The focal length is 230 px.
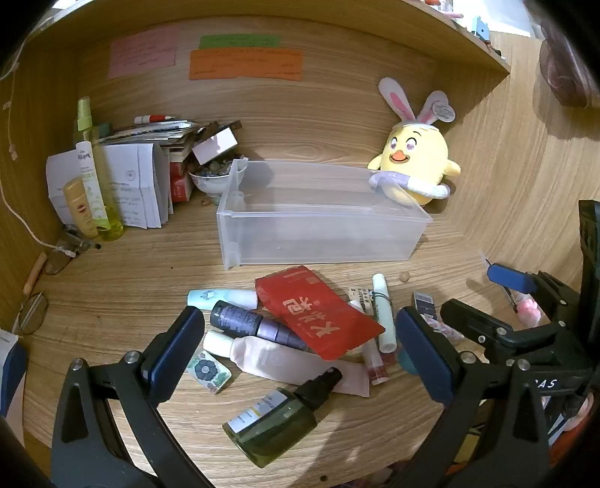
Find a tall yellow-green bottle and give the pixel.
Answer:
[101, 180]

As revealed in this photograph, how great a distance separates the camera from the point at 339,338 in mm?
146

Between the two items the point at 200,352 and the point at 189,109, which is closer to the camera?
the point at 200,352

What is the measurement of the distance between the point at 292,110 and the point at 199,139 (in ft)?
0.605

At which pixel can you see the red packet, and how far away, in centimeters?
(319,319), 17.0 centimeters

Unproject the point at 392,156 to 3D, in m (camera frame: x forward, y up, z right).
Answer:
(0.408, 0.170, 0.182)

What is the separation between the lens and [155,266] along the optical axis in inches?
9.67

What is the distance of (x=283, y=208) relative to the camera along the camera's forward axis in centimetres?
37.7

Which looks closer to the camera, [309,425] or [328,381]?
[309,425]

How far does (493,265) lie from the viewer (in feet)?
0.563

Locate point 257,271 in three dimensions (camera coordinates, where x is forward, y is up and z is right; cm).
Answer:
(26.5, -3.3, -4.9)

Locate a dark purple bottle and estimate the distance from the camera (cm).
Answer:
[255, 324], 18.2 cm

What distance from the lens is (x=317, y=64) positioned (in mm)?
342

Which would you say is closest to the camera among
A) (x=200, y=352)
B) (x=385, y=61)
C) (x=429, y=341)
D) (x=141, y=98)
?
(x=429, y=341)

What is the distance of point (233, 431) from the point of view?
0.340 feet

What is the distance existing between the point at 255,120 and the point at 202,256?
0.279m

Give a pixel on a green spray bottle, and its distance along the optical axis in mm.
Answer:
(277,420), 111 mm

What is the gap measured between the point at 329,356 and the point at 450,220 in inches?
17.47

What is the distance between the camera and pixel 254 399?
0.493ft

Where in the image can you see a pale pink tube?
(273,358)

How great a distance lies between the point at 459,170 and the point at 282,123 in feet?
1.125

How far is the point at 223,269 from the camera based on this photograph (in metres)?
0.260
